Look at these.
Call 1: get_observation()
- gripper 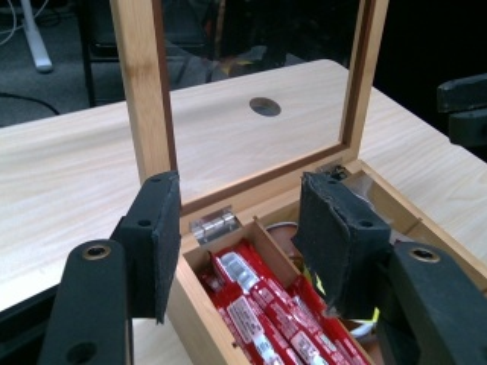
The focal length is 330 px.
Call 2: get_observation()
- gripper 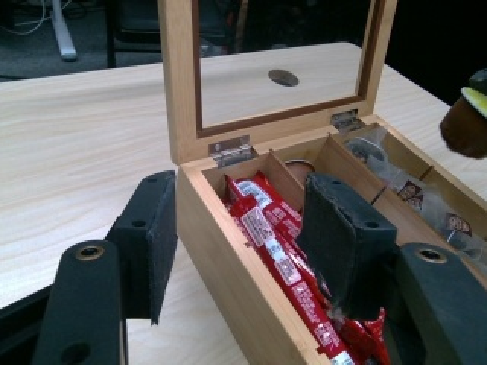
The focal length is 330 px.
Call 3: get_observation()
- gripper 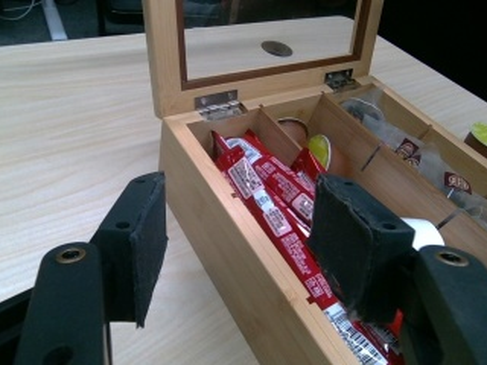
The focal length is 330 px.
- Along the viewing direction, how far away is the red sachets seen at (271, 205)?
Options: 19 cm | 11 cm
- 19 cm
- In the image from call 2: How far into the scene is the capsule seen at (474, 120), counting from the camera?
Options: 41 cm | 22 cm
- 22 cm
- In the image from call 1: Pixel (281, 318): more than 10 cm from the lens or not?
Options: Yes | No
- Yes
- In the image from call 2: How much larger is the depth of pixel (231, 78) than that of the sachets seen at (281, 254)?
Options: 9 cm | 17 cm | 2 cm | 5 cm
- 5 cm
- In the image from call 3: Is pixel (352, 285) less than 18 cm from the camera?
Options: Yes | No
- Yes
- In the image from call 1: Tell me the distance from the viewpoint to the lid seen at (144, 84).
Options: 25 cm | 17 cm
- 17 cm
